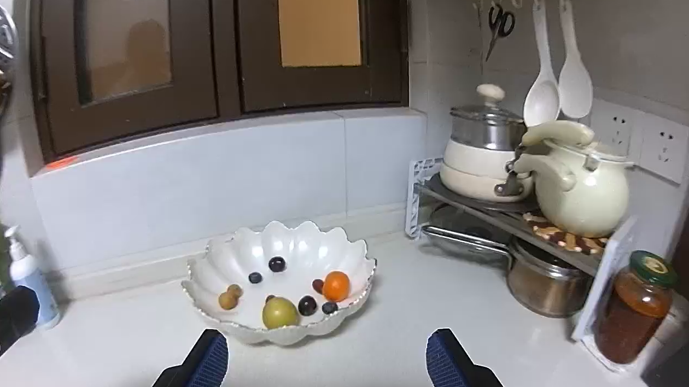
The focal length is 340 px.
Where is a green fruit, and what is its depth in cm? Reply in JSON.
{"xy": [278, 312], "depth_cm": 43.1}
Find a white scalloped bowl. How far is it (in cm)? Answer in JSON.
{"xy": [311, 253], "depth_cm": 59.5}
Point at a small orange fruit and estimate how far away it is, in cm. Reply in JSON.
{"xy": [336, 288], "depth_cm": 48.5}
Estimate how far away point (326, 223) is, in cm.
66.7
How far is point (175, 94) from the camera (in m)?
0.525
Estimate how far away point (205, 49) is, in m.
0.508
